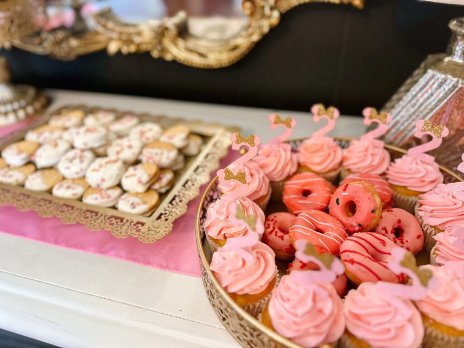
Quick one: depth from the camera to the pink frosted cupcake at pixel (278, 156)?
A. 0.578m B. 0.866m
A.
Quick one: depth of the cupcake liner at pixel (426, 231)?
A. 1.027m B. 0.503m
B.
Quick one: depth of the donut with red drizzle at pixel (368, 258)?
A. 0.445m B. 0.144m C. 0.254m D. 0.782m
A.
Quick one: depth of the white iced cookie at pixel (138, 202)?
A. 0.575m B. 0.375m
A.
